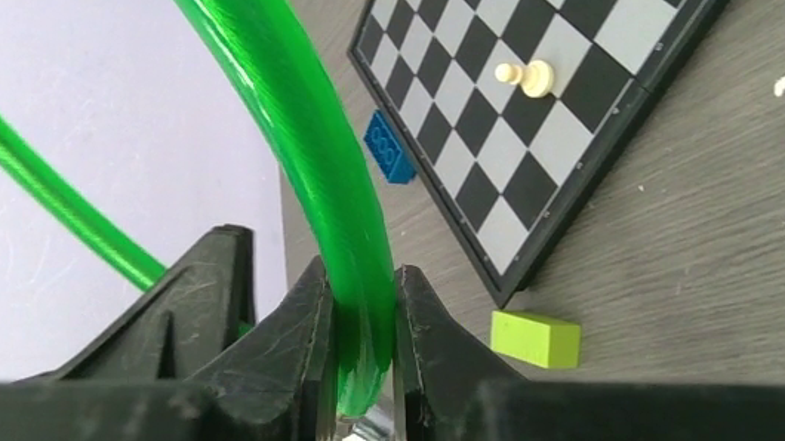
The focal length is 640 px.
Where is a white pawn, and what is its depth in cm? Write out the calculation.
Location: (532, 76)
Opposite edges: (496, 78), (553, 78)
Apparent span = 553 - 496 = 57 px
True span ~ 3.3 cm
Depth = focal length * true span / apparent span = 640 * 3.3 / 57 = 37.1 cm
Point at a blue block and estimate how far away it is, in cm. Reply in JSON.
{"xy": [384, 145], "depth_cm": 53.2}
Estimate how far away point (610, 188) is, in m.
0.350
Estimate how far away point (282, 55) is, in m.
0.079
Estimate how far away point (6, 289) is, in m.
0.691
